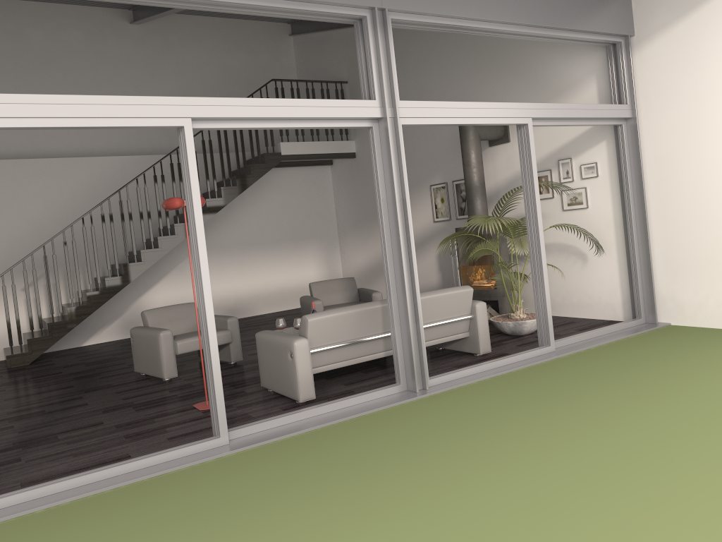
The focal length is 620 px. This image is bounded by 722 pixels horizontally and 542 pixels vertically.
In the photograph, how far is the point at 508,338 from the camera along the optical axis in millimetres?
6831

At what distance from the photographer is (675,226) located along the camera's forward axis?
6440mm

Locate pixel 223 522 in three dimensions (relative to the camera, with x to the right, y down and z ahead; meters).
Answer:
(-0.68, 1.36, 3.08)

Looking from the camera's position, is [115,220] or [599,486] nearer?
[599,486]

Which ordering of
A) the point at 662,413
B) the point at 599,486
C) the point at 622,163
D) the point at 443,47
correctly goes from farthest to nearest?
1. the point at 443,47
2. the point at 622,163
3. the point at 662,413
4. the point at 599,486

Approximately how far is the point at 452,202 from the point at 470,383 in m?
4.63

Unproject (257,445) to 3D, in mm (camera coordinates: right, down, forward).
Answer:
(-688, 1323, 4159)

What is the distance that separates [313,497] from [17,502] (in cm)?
174

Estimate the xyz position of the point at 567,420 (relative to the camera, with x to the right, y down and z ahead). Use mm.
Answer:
(1327, 1111, 4005)

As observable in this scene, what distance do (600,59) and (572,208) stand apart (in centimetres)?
171

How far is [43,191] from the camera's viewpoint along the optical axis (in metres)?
9.72

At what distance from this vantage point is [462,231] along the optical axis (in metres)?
7.09

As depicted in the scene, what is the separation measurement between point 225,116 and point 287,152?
21.7 feet

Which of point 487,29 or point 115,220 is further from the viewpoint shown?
point 115,220

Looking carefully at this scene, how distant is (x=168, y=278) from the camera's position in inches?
421

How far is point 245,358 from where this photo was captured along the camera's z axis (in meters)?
7.37

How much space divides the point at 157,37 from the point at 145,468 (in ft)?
32.0

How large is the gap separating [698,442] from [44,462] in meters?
4.15

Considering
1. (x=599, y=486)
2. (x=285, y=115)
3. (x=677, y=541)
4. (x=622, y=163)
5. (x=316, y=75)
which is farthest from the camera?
(x=316, y=75)

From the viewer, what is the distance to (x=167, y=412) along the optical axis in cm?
529

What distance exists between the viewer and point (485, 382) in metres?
5.14

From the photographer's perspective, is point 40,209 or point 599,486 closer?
point 599,486

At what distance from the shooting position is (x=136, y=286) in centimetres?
1040
